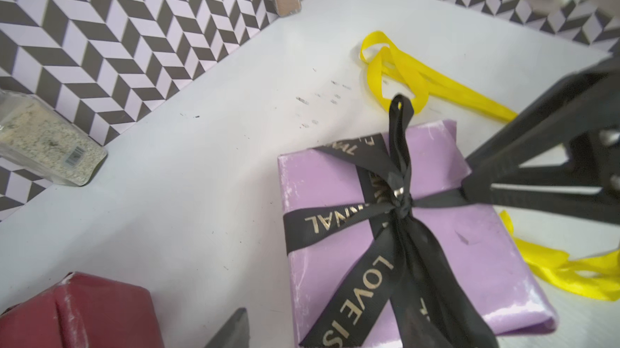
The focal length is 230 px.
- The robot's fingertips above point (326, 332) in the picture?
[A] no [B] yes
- B
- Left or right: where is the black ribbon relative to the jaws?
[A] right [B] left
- A
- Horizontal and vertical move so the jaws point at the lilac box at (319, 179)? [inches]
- Right 0.3 in, up 0.4 in
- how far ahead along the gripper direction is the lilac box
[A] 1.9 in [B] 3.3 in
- B
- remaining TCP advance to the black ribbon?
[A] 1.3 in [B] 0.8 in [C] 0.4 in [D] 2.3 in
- A
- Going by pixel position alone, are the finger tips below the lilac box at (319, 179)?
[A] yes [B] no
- A
